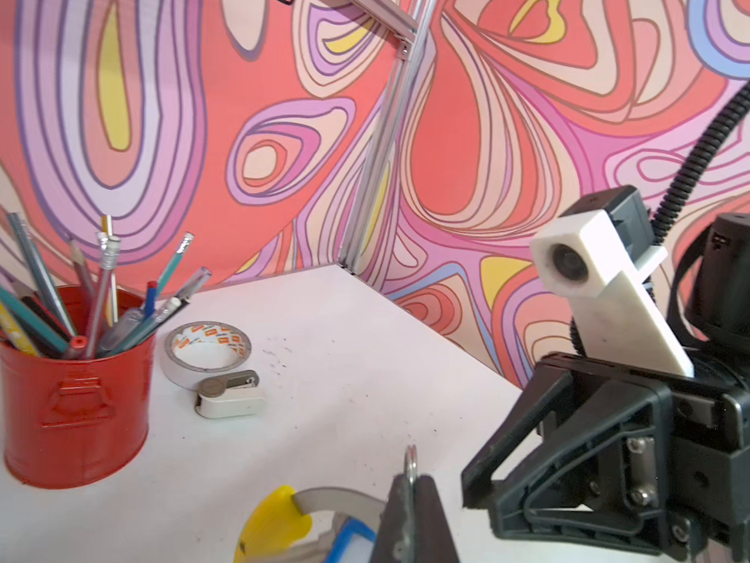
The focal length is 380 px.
Query: What is the remaining forward travel for the fingers to reach the tape roll? Round it.
Result: Looks like 33 cm.
Query: Where is the red metal pencil cup left-right relative to the gripper fingers, and how far? Round it.
Result: Probably 23 cm left.
Query: Determine if the end effector, advanced 9 cm along its pointing direction, would still be short of the red metal pencil cup. Answer yes or no.
Result: Yes
Query: State the lateral offset of the tape roll with respect to the gripper tips. Round it.
Result: 25 cm left, roughly.
